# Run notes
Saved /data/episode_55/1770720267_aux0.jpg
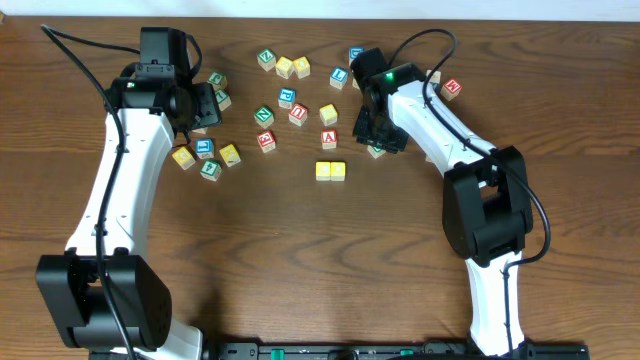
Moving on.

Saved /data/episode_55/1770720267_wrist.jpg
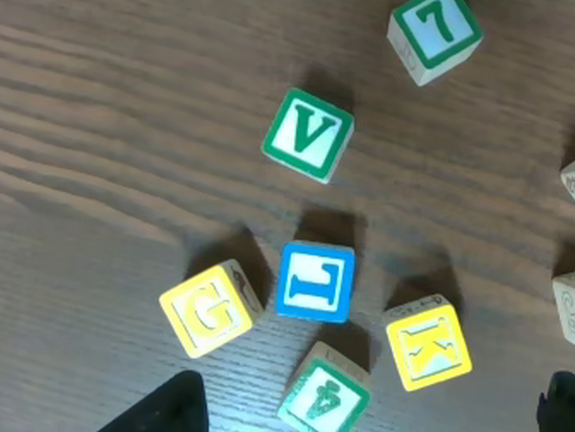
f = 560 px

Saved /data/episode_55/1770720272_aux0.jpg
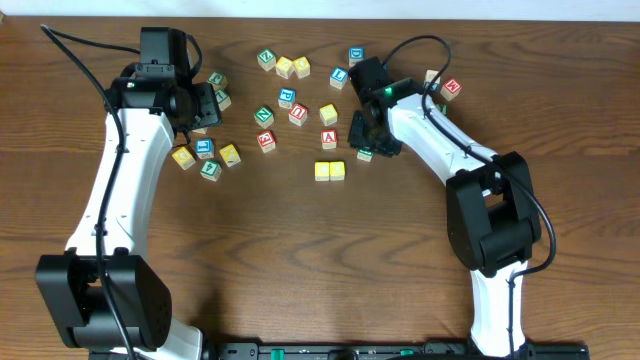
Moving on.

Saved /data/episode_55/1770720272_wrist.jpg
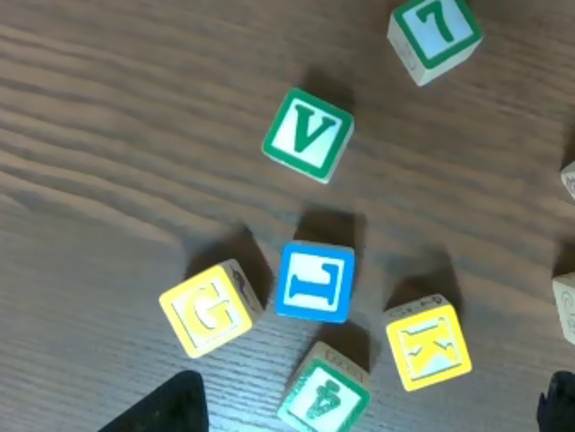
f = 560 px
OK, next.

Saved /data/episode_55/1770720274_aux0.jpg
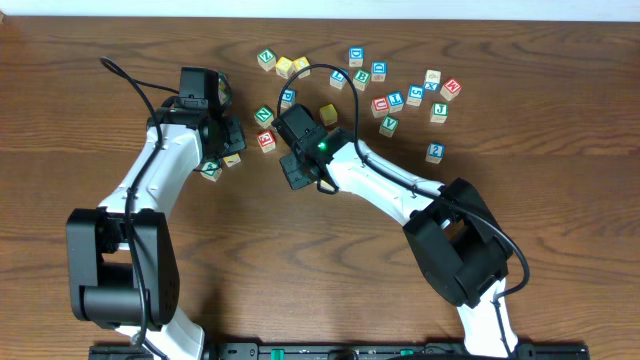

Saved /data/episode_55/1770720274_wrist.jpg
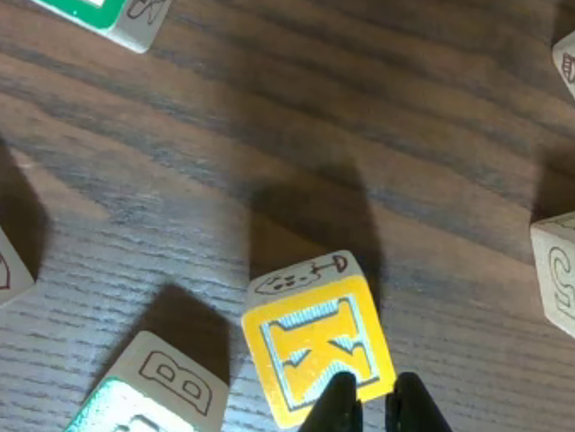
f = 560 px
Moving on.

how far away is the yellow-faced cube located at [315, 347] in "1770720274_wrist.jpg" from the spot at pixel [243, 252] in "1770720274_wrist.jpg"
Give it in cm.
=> 3.9
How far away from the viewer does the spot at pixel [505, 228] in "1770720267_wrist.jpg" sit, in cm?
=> 25.3
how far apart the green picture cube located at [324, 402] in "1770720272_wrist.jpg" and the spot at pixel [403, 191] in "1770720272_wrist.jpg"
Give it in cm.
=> 10.1
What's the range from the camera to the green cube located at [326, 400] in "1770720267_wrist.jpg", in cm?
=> 23.3
